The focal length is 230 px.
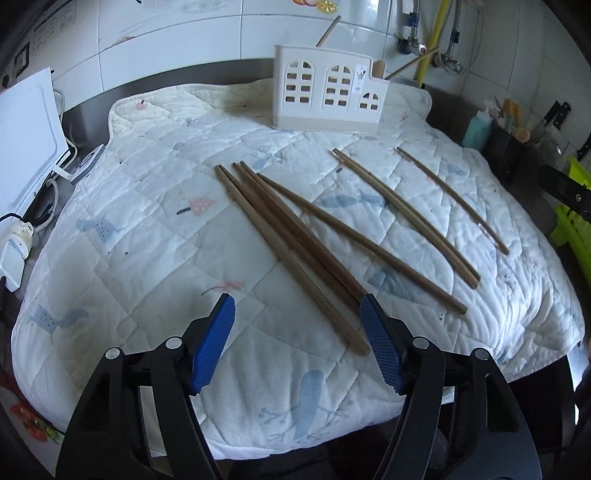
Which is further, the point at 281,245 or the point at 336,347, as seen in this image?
the point at 281,245

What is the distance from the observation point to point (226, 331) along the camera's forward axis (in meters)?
0.100

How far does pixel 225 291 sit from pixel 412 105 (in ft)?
1.994

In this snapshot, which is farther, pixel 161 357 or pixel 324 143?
pixel 324 143

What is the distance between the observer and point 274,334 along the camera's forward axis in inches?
5.12

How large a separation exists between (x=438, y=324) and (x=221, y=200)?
0.215m

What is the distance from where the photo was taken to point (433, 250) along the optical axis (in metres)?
0.185

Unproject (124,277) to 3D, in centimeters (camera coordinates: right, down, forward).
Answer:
(-13.8, 3.1, 14.1)

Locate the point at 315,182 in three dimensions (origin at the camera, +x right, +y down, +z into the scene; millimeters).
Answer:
(19, -60, 239)

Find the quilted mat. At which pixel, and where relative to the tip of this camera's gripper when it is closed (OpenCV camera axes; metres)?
[155,229], offset (-0.128, -0.043, 0.045)

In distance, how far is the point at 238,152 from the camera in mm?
273

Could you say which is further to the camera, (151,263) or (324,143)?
(324,143)

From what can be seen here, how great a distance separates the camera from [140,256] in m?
0.155

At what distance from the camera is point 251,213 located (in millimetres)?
194

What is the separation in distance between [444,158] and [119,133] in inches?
25.79

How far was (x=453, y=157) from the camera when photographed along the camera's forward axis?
1.149 feet

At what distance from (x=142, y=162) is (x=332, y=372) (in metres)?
0.336

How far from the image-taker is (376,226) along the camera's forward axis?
200 millimetres
